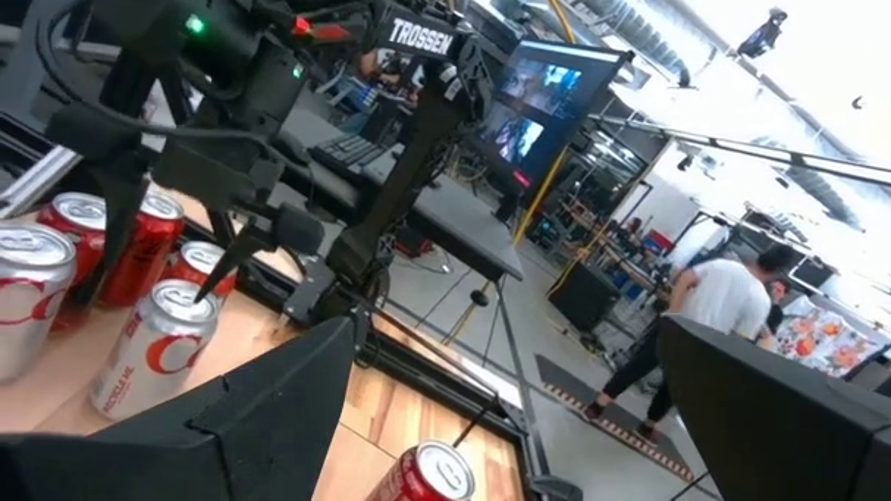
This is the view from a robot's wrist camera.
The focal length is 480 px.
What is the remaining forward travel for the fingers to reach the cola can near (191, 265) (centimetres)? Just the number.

32.2

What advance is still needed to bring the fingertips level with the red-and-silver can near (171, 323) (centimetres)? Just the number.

24.2

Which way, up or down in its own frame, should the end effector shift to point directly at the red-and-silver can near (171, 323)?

down

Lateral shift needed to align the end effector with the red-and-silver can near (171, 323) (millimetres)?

left: 252

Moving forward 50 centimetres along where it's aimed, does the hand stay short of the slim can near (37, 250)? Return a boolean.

False

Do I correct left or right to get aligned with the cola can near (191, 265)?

left

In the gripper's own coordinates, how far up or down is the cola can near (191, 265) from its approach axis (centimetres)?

down: 11.5

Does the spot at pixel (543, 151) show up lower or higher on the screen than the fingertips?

Higher

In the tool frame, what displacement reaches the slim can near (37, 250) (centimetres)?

left: 33.5; down: 6.8; forward: 23.5

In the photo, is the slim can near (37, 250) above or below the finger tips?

Above

